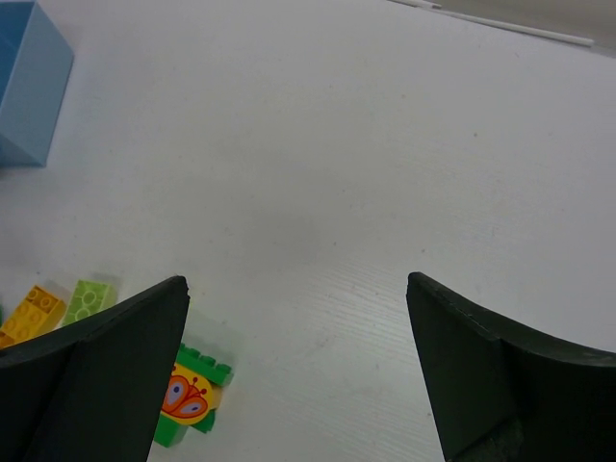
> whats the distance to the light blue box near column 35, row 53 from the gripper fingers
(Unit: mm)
Roughly 440 mm
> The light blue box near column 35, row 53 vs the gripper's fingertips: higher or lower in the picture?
Higher
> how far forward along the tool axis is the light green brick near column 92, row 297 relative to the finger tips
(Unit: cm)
Roughly 9.6 cm
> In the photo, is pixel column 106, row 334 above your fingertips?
No
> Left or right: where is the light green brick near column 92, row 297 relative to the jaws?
Left
